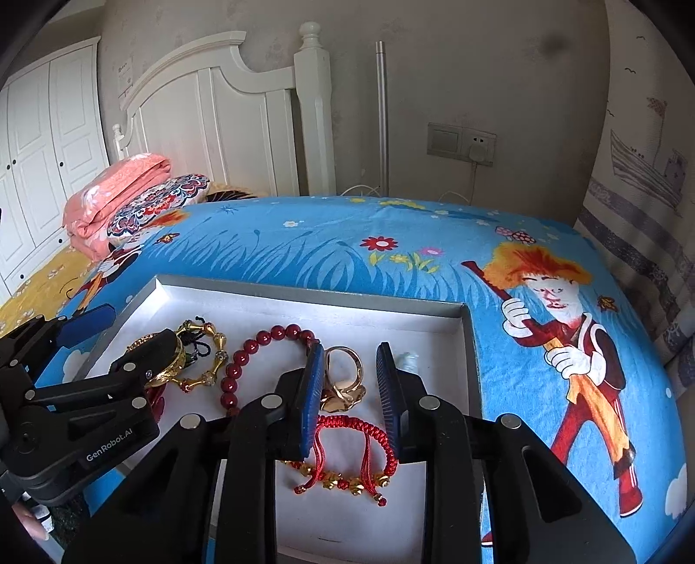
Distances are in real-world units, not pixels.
Point (143, 287) and point (387, 455) sit about 0.257 m from each other.
In camera coordinates, point (463, 192) has a depth of 0.633 m.
When point (555, 421) and point (530, 287) are compared by distance to the camera, the closer is point (555, 421).
Point (444, 418) is at a depth of 0.065 m.
In terms of distance to the camera, between point (143, 287) and point (393, 224) the larger belongs to point (393, 224).
Point (387, 455) appears at a camera distance of 0.115 m.
